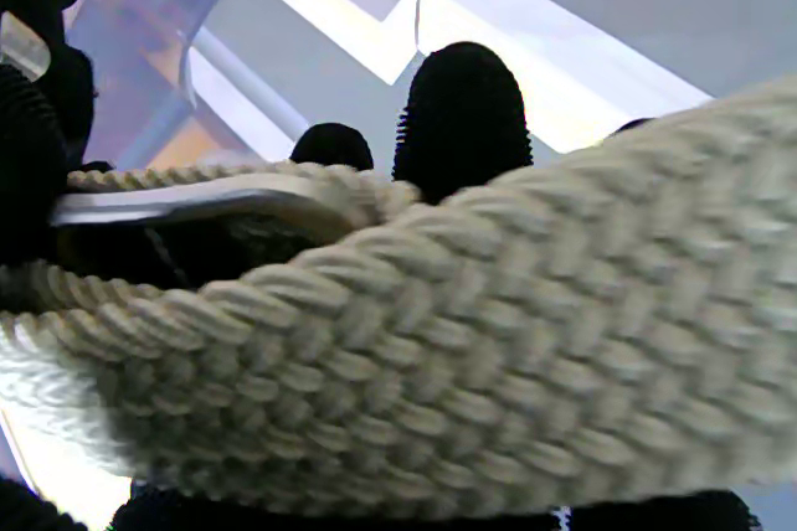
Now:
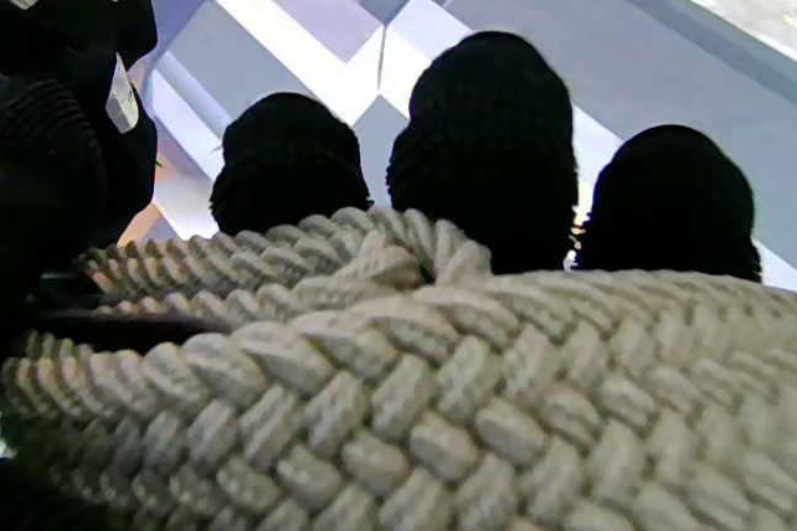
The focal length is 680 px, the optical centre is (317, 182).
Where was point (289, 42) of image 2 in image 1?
[323, 6]
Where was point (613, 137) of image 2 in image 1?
[666, 72]
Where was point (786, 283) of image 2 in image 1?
out of view
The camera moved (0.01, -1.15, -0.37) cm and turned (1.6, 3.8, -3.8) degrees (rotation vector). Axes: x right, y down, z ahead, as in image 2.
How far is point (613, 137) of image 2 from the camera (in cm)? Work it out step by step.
Match in image 1: (666, 72)
Lens distortion: small
Without the rotation = (666, 72) rotated by (-1.6, -3.8, 3.8) degrees = (615, 116)
Shift in y = 116 - 137 = -21 px
Pixels from centre = 116 - 182 = -66 px
Depth = (focal length * move down - pixels from centre * move ahead) / shift = (680 * (-1.15) - (-66) * (-0.37)) / (-21) = (-782 - 24.42) / (-21) = -806.42 / (-21) = 38.4 cm
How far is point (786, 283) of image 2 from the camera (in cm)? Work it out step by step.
Match in image 1: out of view, so can't triangulate
Depth: about 33.7 cm
